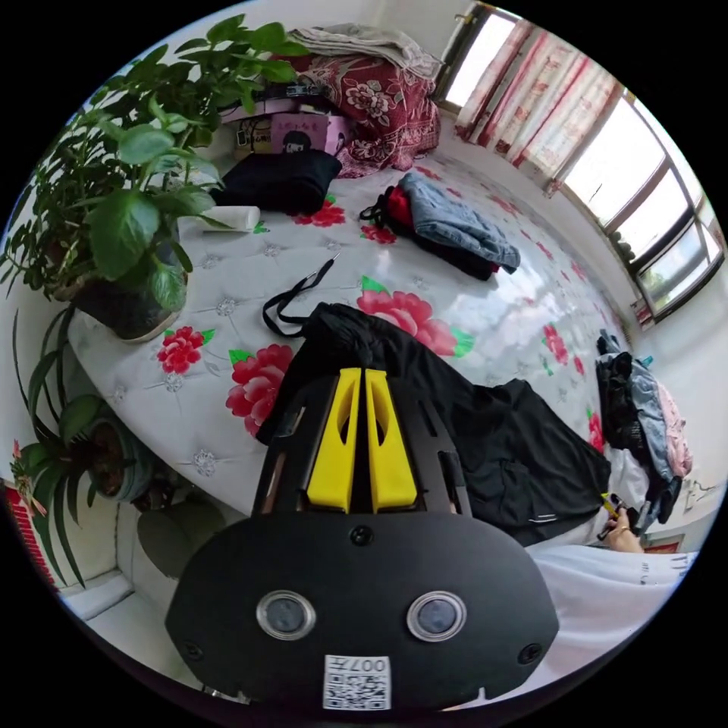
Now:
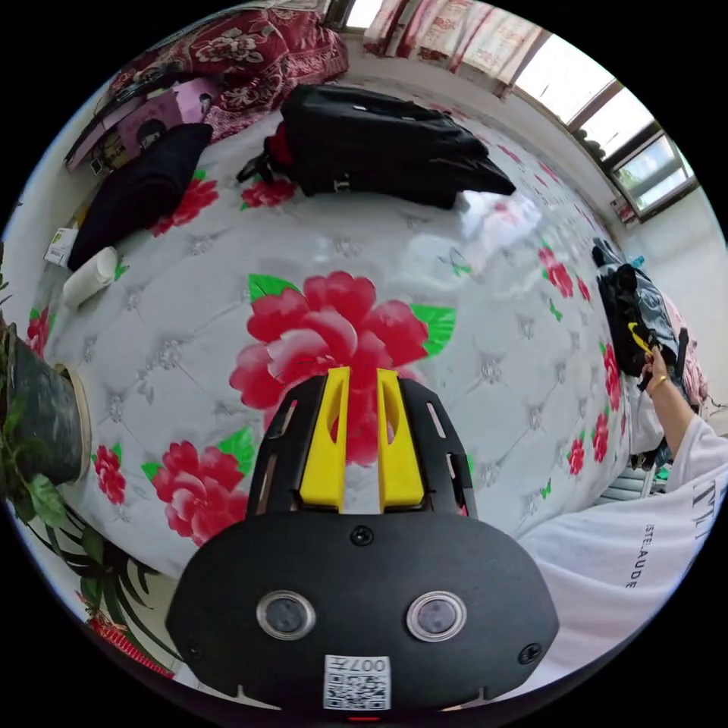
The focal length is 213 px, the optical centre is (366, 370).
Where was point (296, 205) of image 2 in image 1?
[394, 248]
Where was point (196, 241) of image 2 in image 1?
[329, 241]
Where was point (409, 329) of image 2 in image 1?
[446, 337]
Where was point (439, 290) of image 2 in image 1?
[468, 325]
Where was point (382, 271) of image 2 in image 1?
[437, 303]
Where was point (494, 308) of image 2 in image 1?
[500, 347]
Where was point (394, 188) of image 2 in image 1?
[453, 259]
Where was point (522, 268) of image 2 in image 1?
[527, 332]
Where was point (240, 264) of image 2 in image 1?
[357, 267]
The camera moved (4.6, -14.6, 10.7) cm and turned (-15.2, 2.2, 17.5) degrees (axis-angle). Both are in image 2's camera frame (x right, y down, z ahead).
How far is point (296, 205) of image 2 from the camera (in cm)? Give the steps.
In image 1: (394, 248)
Lens distortion: too large to triangulate
Depth ≈ 23.3 cm
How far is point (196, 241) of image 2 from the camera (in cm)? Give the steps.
In image 1: (329, 241)
Lens distortion: too large to triangulate
Depth ≈ 19.6 cm
